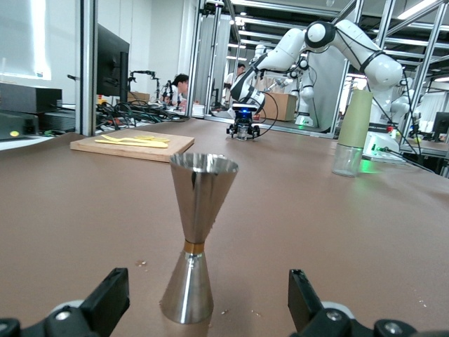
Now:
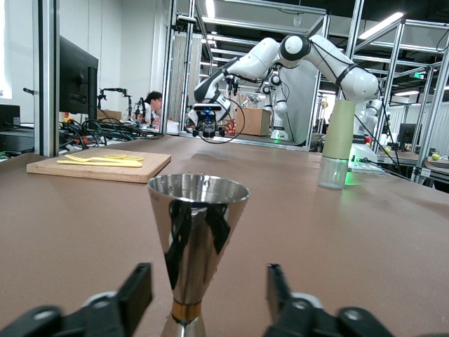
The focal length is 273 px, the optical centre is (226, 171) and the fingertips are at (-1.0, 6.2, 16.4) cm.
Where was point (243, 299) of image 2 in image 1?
[246, 257]
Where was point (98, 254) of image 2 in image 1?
[130, 216]
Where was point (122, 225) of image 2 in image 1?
[149, 196]
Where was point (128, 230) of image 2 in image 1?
[154, 200]
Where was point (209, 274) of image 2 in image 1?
[210, 224]
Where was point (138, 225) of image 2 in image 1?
[162, 196]
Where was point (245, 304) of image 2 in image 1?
[248, 260]
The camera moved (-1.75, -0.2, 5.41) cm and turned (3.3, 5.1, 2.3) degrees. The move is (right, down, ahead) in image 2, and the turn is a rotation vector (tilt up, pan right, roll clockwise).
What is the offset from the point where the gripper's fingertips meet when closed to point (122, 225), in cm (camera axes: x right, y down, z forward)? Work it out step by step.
In image 1: (149, 196)
Lens distortion: small
With the camera's turn undone = (149, 196) rotated by (-3.3, -5.1, -2.3) degrees = (123, 217)
Disparity in y = 217 - 225 = -8 px, too small to triangulate
Estimated depth ≈ 34.7 cm
Right of the camera ≈ -13.4 cm
Down from the camera ≈ 6.9 cm
Offset = (right, down, depth) - fingertips = (-13.4, 6.9, 34.7) - (-1.0, 6.2, 16.4) = (-12.4, 0.7, 18.3) cm
Between the fingers? no
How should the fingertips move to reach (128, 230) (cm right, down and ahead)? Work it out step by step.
In image 1: (154, 200)
Lens distortion: small
With the camera's turn undone = (154, 200) rotated by (-3.3, -5.1, -2.3) degrees = (128, 221)
Disparity in y = 221 - 230 = -9 px, too small to triangulate
Estimated depth ≈ 33.5 cm
Right of the camera = (x - centre x) * depth / focal length = (128 - 226) * 33.5 / 273 = -12.0 cm
Down from the camera = (y - centre y) * depth / focal length = (230 - 171) * 33.5 / 273 = 7.2 cm
Offset = (right, down, depth) - fingertips = (-12.0, 7.2, 33.5) - (-1.0, 6.2, 16.4) = (-11.0, 1.0, 17.1) cm
Between the fingers? no
